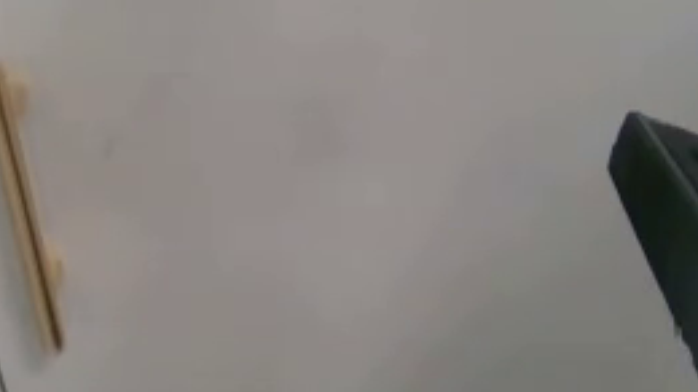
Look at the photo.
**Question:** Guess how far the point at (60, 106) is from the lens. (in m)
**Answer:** 0.320 metres

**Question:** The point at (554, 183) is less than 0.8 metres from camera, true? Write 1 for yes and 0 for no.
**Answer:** 1

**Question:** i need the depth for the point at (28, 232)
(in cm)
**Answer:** 34.4 centimetres

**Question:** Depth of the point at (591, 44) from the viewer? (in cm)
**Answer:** 34.0 centimetres

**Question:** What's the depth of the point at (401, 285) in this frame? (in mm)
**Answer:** 418 millimetres

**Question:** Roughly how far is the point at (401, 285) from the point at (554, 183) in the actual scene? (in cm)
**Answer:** 8.5 centimetres

